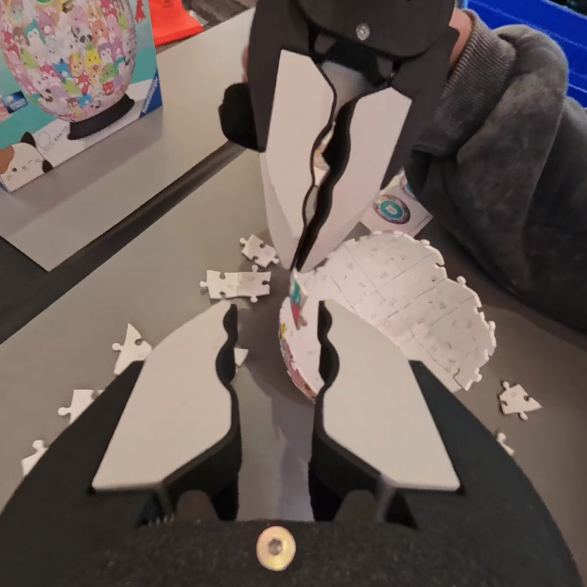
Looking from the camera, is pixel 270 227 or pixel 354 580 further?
pixel 270 227

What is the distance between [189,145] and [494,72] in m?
0.280

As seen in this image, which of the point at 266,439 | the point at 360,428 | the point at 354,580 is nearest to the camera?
the point at 354,580

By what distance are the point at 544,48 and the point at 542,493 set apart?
13.28 inches

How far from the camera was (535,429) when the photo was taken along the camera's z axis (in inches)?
11.09

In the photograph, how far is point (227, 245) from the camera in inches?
12.13

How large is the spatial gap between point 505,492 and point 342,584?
0.037 metres

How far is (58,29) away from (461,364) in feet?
1.258

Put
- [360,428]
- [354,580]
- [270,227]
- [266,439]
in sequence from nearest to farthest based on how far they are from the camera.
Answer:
1. [354,580]
2. [360,428]
3. [270,227]
4. [266,439]

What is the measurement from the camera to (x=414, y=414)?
74 millimetres

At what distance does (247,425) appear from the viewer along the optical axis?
0.231 m

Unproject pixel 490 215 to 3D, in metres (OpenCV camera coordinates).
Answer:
(0.175, -0.068, 0.301)

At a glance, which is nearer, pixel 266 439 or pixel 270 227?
pixel 270 227

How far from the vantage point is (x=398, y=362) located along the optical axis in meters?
0.092

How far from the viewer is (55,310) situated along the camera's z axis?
242 millimetres

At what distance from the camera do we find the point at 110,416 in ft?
0.232

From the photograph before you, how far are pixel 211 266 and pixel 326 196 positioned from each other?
16.1 cm

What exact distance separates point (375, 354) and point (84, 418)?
0.257 ft

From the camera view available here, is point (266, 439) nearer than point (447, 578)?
No

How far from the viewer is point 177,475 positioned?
58mm

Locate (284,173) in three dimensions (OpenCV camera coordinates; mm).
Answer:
(-5, -54, 154)

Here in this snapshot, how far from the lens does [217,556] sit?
43 mm

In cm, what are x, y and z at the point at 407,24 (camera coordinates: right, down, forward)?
(4.8, -11.2, 15.0)
